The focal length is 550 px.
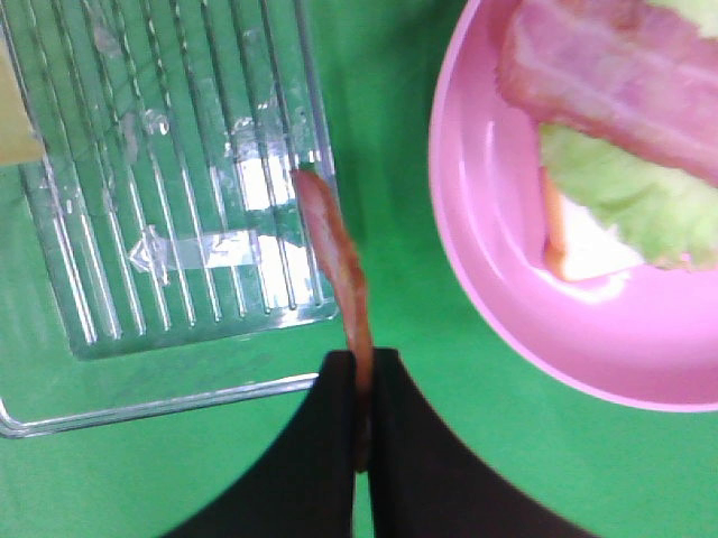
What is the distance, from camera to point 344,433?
0.09m

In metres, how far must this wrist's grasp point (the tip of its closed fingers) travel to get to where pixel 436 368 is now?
0.13

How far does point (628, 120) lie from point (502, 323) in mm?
84

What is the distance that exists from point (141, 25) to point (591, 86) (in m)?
0.17

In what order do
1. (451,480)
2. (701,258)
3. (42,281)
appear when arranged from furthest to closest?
(42,281)
(701,258)
(451,480)

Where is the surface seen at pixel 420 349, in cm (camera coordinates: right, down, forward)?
(2.8, 4.7, 24.6)

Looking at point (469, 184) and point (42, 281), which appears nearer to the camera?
point (469, 184)

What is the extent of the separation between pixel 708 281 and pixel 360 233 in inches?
5.80

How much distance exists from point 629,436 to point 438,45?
0.20m

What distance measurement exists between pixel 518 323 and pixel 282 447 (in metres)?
0.16

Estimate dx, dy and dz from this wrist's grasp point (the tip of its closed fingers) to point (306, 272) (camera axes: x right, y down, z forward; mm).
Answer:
(-21, -20, 114)

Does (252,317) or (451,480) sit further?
(252,317)

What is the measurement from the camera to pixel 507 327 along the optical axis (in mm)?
213

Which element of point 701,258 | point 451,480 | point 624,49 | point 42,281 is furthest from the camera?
point 42,281

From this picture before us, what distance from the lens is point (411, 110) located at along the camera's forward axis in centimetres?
22.1

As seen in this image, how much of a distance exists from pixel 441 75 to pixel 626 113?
6.4 centimetres

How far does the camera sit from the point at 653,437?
0.26 m

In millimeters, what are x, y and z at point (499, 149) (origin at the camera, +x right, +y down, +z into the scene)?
(56, -37, 219)

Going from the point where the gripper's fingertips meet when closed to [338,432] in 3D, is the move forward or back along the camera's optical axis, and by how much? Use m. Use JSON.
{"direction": "back", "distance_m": 0.036}

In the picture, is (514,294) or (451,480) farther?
(514,294)

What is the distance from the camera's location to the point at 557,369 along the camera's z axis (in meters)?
0.21

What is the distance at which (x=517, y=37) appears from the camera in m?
0.18

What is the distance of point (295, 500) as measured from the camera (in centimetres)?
6.7

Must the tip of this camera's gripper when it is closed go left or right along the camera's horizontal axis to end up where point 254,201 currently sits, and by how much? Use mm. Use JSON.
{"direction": "left", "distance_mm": 42}

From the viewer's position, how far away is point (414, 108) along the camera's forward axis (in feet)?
0.73

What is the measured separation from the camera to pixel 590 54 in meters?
0.18

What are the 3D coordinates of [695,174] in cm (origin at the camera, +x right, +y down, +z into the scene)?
(12.0, -2.5, 19.8)
